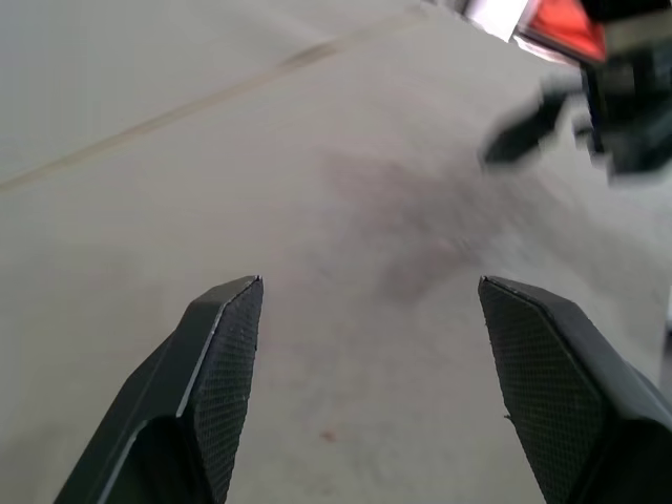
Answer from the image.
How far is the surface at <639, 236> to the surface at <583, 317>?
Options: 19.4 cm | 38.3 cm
38.3 cm
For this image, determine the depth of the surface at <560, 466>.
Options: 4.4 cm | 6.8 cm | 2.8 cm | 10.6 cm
6.8 cm
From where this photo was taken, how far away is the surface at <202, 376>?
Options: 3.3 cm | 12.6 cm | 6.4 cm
6.4 cm
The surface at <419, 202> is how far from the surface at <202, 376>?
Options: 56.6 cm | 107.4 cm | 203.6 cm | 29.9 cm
29.9 cm
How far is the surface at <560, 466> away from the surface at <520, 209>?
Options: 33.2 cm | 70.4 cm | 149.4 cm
33.2 cm
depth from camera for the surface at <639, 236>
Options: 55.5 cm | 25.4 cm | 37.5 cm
37.5 cm
